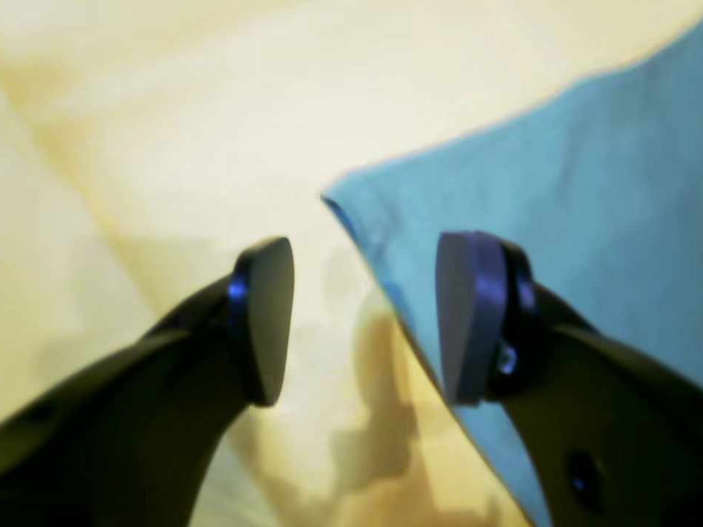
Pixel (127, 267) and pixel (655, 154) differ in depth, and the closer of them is pixel (127, 267).
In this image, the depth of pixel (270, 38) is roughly 0.19 meters.
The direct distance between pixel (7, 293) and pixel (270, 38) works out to 0.16 meters.
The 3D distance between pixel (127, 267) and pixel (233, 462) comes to 0.09 meters.
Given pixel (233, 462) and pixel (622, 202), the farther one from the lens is pixel (622, 202).
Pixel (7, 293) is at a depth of 0.16 meters.
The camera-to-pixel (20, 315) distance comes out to 0.16 meters.
